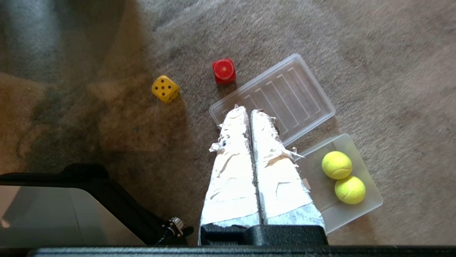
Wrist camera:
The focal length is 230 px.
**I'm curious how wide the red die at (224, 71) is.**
Roughly 5.0cm

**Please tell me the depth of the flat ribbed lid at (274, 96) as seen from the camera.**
Roughly 58.1cm

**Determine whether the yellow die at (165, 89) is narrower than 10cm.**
Yes

